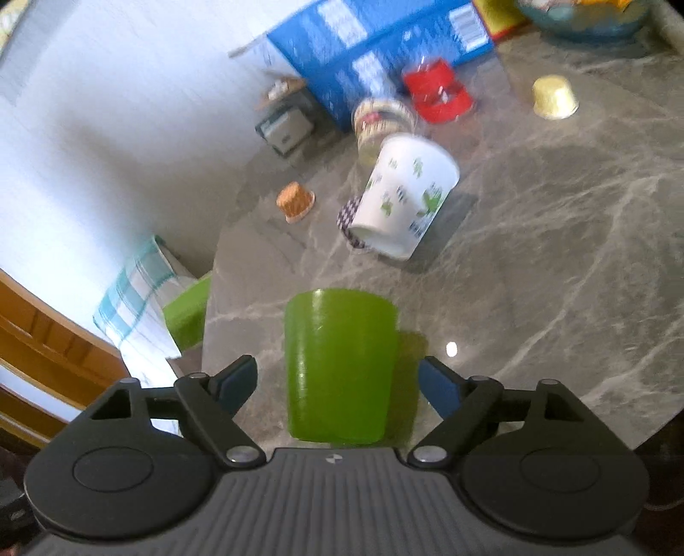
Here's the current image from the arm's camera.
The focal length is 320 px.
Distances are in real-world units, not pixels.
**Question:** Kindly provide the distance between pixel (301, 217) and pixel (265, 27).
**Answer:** ~50.4 cm

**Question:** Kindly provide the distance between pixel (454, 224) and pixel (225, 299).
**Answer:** ~31.1 cm

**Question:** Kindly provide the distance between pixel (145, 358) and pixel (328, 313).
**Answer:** ~101.8 cm

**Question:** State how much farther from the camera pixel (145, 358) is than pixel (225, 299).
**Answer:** ~49.8 cm

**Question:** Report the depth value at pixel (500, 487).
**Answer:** ~4.3 cm

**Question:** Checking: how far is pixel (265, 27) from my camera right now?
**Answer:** ~51.4 cm

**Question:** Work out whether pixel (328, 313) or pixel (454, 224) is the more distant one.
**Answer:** Pixel (454, 224)

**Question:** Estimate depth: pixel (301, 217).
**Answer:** ~40.7 cm

